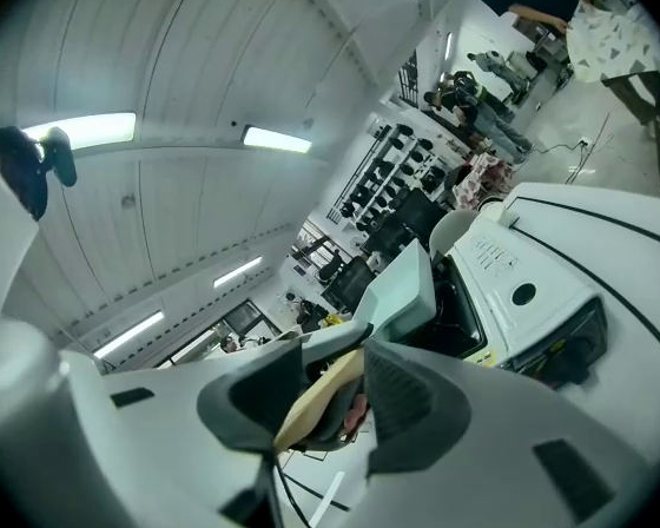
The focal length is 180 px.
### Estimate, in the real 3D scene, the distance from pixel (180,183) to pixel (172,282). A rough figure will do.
Estimated: 1.5 metres.

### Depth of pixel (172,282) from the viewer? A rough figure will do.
Looks like 2.1 metres.

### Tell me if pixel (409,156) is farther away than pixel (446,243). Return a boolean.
true

